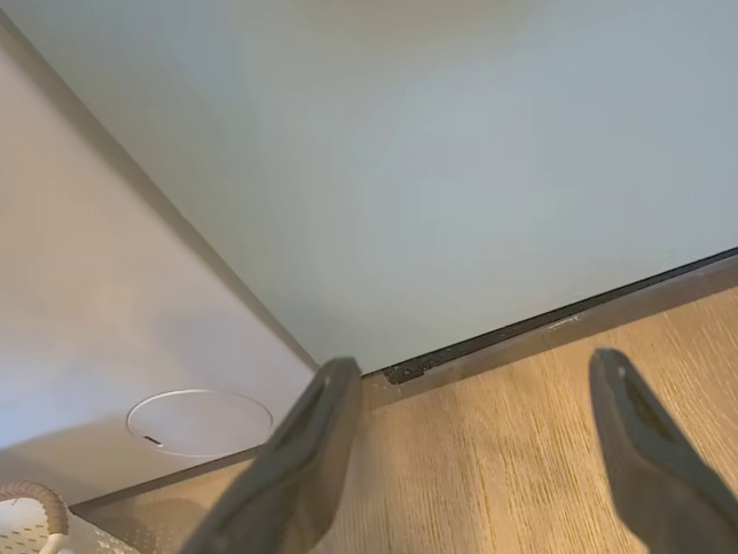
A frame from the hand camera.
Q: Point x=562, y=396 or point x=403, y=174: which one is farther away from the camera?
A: point x=562, y=396
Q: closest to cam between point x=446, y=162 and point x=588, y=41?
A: point x=588, y=41
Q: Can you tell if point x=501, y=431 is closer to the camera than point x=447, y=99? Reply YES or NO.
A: NO
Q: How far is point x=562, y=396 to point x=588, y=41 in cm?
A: 30.1
